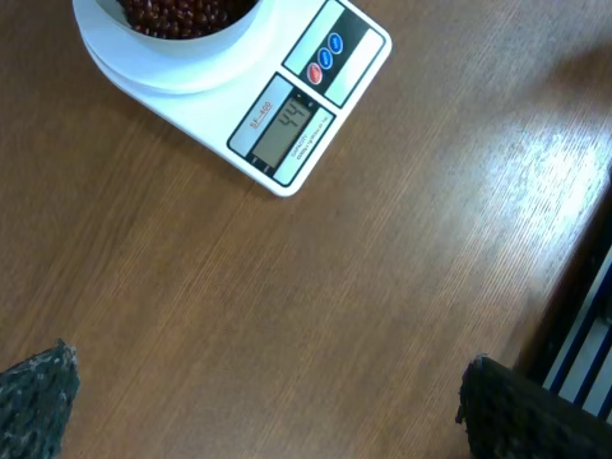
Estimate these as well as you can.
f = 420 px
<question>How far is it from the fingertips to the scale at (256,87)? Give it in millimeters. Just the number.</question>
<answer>251</answer>
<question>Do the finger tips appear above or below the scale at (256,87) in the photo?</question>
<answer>below</answer>
